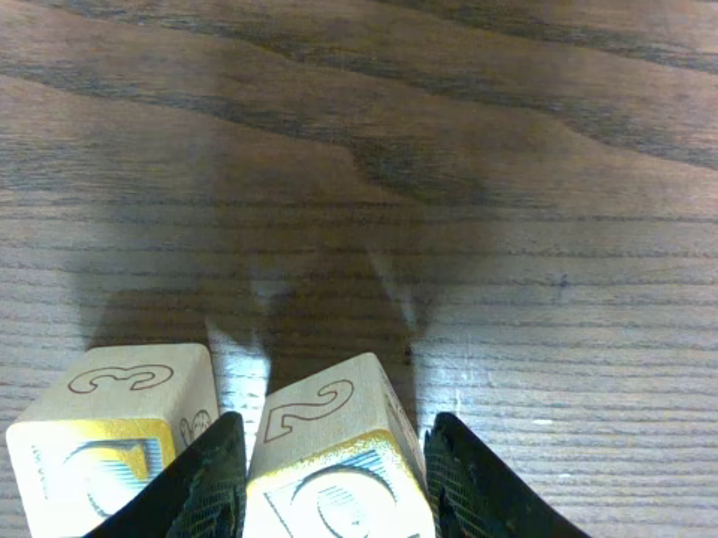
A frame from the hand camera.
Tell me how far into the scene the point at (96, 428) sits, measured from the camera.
Maybe 0.080m.
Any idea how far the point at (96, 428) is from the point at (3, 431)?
approx 0.055m
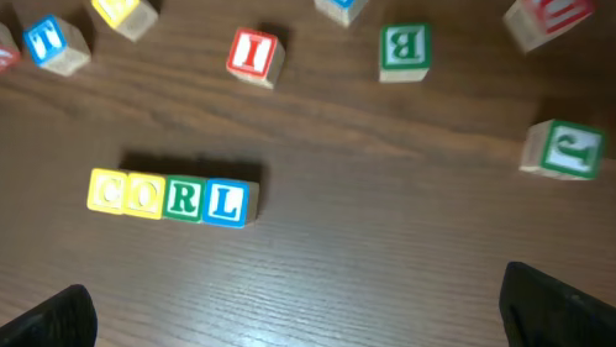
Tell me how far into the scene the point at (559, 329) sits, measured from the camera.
Maybe 0.078m.
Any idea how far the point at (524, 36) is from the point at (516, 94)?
approx 0.037m
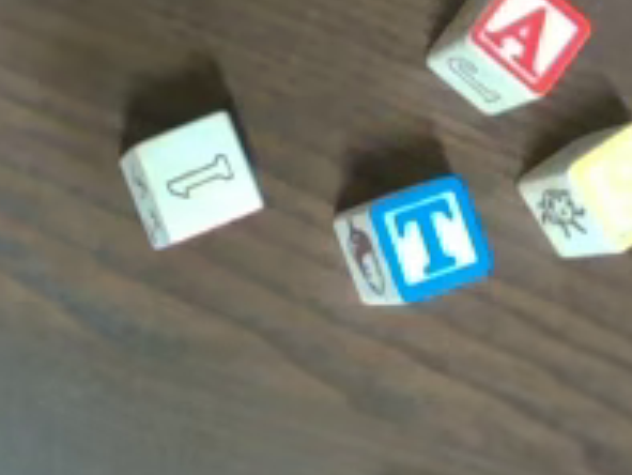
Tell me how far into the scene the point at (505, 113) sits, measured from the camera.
Maybe 0.366m.
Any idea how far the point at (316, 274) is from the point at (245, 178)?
approx 0.051m
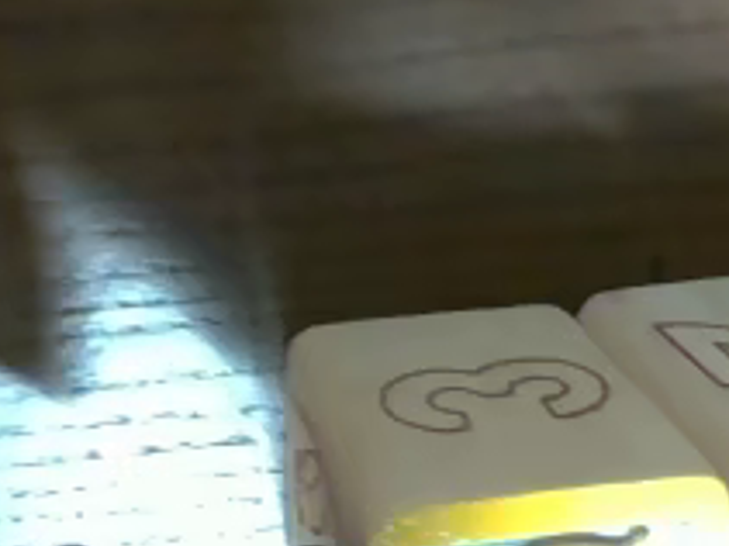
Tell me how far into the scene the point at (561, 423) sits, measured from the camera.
Maybe 0.098m.
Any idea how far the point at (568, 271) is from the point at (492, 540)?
approx 0.036m
